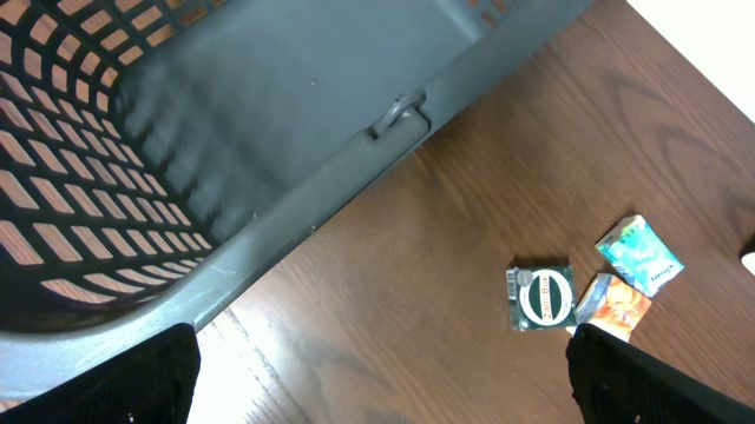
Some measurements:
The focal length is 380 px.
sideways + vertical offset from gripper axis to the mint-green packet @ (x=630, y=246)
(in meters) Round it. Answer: right 0.26 m, then down 0.13 m
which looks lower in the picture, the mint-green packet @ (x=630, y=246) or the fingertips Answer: the fingertips
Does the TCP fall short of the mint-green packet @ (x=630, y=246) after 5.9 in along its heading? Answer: yes
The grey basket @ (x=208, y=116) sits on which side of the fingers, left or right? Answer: left
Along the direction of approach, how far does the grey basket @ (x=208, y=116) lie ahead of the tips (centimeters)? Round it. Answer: ~33 cm
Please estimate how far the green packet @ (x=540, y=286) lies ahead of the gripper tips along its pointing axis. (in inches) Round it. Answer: ~10 in
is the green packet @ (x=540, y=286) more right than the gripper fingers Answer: yes
